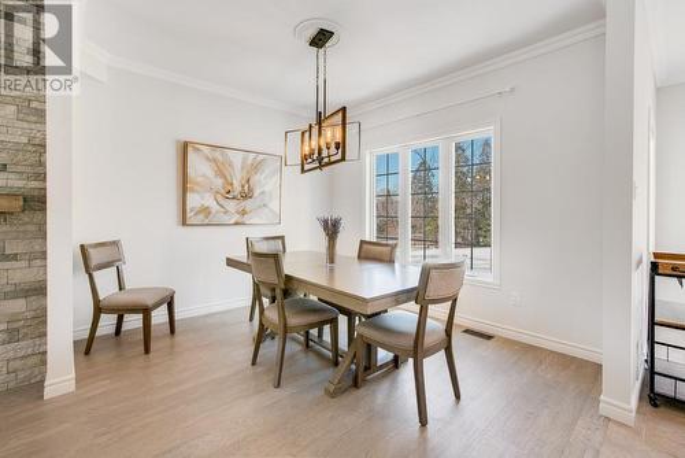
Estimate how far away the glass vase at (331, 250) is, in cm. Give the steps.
Edge pixels: (332, 238), (330, 266)
True size ≈ 24.9 cm
Apparent size = √((332 - 330)² + (266 - 238)²) = 28 px
Focal length ≈ 330 px
Depth = focal length · true size / apparent size = 330 · 24.9 / 28 = 293.5 cm
